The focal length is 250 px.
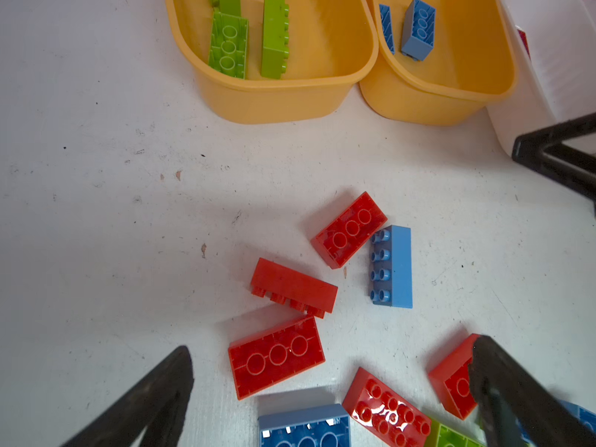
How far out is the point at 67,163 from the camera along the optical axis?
7.94 inches

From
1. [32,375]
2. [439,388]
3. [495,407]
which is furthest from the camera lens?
[439,388]

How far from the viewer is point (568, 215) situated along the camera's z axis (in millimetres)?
307

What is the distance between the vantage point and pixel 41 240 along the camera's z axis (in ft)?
0.616

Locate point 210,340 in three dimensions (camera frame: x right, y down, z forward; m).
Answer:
(-0.066, 0.082, 0.195)

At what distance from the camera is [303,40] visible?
270 millimetres

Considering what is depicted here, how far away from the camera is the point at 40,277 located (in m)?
0.183

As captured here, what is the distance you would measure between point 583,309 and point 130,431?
43.5cm

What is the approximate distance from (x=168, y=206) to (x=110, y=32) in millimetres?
160

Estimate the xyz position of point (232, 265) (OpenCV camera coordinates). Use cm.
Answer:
(-5.3, 3.1, 21.0)

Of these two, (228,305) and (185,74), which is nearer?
(228,305)

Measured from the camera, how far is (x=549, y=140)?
0.137 metres

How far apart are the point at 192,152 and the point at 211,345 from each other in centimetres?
14.9

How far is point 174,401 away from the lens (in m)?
0.085

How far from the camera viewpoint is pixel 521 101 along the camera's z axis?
0.265 metres

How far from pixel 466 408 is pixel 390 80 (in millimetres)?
271

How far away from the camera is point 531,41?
361 mm

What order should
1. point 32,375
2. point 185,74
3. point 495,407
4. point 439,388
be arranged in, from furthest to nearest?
point 185,74
point 439,388
point 32,375
point 495,407

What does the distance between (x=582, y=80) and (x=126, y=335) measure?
0.586 meters

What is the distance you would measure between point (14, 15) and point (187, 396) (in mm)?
319

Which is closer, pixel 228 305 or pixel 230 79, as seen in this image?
pixel 230 79

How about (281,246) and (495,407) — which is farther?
(281,246)

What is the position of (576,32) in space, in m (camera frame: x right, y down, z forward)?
(0.380, -0.244, 0.316)
